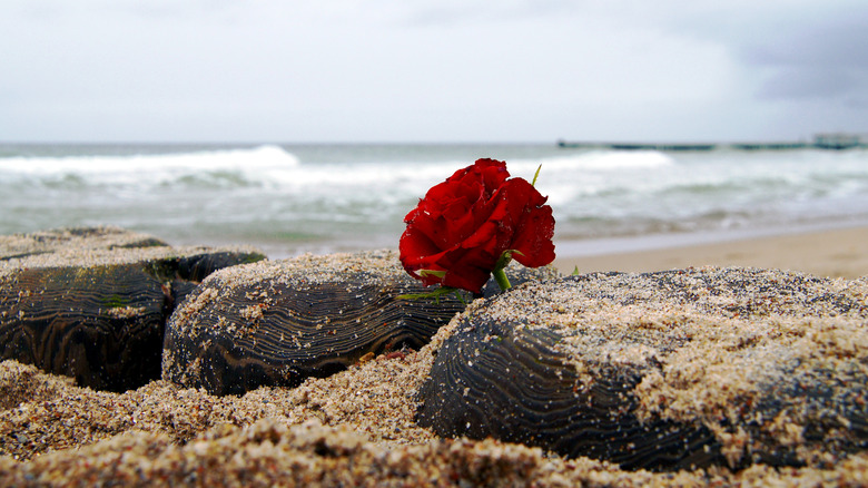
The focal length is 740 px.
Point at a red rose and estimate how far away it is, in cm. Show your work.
Pixel: (476, 227)
Edge pixels: (401, 253), (548, 205)
Apparent size = √((548 - 401)² + (253 - 205)²) = 155 px
Real size ≈ 7.8 cm
Depth = focal length · real size / apparent size = 740 · 7.8 / 155 = 37.2 cm
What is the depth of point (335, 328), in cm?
43.3
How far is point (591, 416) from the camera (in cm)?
30.2
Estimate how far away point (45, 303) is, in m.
0.501
